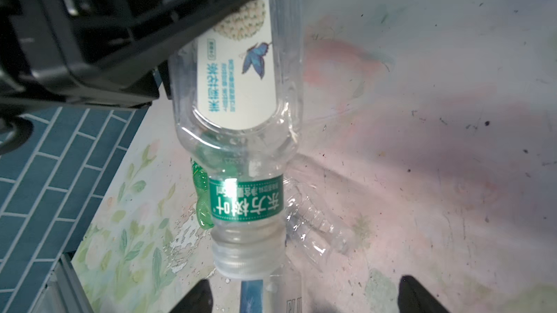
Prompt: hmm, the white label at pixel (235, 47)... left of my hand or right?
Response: left

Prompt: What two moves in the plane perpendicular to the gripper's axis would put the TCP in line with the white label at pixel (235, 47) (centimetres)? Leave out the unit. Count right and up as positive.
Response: (-2.6, 8.1)

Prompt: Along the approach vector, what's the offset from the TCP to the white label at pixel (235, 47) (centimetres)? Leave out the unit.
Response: 4.5

